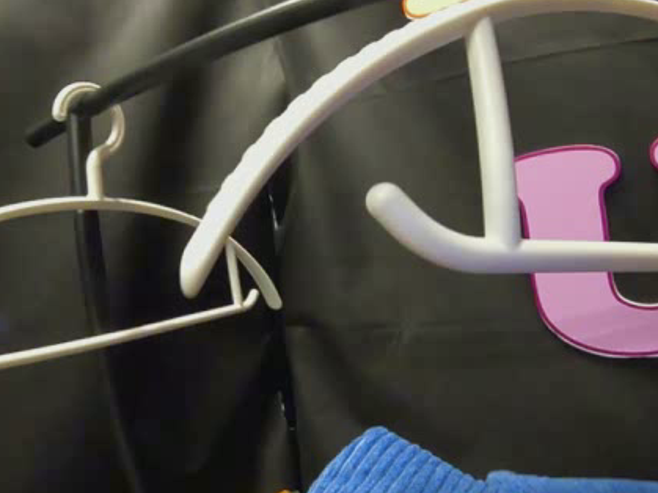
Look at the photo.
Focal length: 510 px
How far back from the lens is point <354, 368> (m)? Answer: 0.694 meters
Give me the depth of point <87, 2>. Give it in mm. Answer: 526 millimeters
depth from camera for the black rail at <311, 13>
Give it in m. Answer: 0.215 meters
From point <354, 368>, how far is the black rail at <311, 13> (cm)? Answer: 57.9 centimeters
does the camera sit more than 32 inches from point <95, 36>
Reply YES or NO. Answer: NO
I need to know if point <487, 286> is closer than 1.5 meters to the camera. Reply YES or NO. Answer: YES
